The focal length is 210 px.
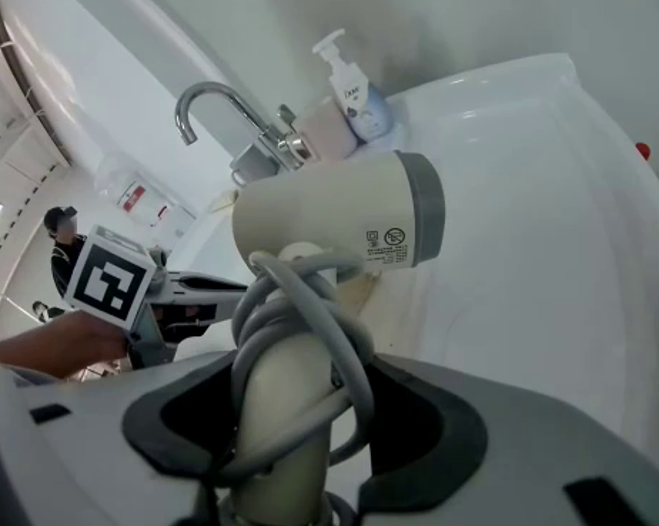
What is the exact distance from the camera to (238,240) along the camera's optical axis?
0.108 metres

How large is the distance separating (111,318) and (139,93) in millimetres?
794

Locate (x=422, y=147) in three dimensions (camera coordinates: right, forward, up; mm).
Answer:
(135, 272, 160)

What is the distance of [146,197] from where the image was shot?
1096mm

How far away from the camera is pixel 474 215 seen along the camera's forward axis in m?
0.213

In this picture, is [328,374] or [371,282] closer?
[328,374]

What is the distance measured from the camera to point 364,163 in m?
0.103

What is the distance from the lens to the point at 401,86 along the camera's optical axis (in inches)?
14.14

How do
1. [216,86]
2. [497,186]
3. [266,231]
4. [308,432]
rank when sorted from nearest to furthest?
[308,432]
[266,231]
[497,186]
[216,86]

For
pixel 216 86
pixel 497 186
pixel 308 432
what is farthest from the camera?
pixel 216 86

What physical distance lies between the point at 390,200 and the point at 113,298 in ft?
0.694

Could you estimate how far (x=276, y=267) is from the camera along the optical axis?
0.076 metres

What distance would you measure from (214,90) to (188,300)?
36.1 cm

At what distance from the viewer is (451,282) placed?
0.245 meters

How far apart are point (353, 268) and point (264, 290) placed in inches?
1.65

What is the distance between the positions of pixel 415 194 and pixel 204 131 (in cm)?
68.4

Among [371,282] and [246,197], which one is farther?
[371,282]

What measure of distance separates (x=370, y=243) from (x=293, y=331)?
5.7cm

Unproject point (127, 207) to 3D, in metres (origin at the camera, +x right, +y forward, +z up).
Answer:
(-1.322, 1.035, 0.360)

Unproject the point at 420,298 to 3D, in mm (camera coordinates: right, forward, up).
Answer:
(115, 267, -46)

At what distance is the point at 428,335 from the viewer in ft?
0.792

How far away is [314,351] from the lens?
0.239ft

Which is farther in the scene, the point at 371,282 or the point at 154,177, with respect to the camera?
the point at 154,177
